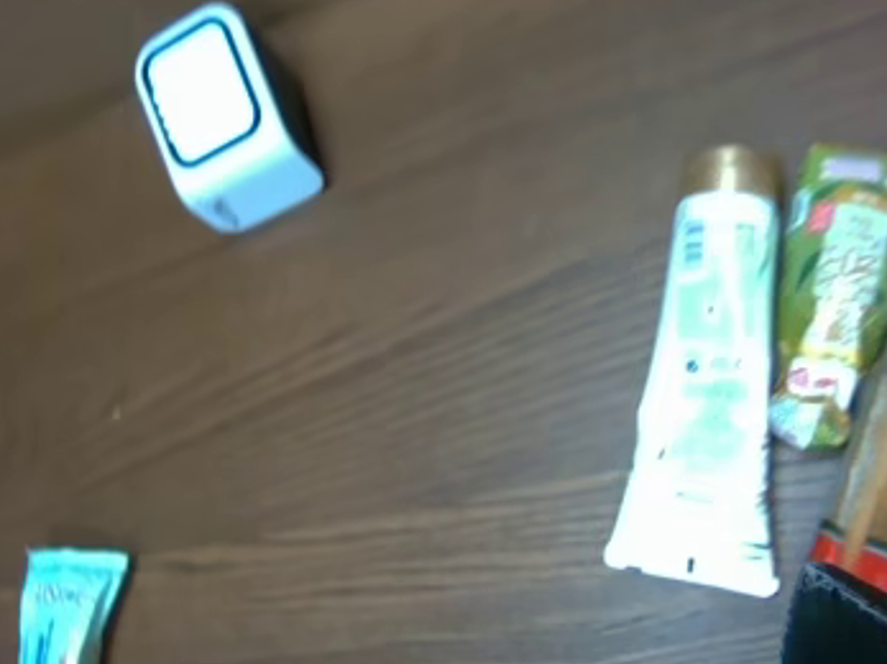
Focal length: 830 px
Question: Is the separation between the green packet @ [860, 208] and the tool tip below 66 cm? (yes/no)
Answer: Yes.

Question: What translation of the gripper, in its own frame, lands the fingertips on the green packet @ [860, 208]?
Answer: Right: 21.3 cm, down: 4.3 cm, forward: 28.2 cm.

